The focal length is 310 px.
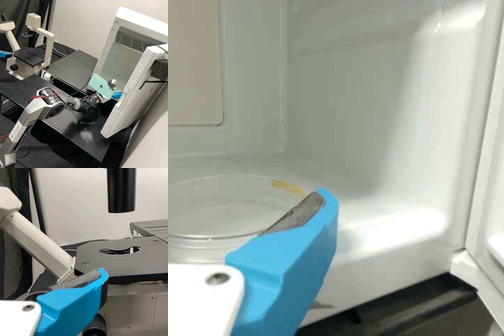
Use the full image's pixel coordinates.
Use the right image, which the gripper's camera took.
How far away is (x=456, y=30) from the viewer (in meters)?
0.20

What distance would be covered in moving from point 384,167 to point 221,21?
230 mm

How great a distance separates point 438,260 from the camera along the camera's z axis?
214 millimetres

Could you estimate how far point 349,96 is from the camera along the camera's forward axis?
11.51 inches

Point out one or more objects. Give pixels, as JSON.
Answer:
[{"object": "clear petri dish", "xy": [206, 241]}]

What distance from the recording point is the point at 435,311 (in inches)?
8.00

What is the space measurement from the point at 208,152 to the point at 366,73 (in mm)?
201

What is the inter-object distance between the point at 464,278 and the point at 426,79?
0.14 m

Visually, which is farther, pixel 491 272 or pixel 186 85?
pixel 186 85

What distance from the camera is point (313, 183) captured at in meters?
0.30

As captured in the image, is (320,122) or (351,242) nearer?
(351,242)

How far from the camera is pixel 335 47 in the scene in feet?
1.00

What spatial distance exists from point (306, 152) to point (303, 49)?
4.46 inches

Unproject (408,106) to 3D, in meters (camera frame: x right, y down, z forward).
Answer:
(0.053, -0.045, 0.235)

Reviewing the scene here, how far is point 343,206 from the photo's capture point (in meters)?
0.24

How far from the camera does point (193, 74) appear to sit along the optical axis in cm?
32.4

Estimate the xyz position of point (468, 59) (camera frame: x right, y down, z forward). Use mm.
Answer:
(79, -65, 195)
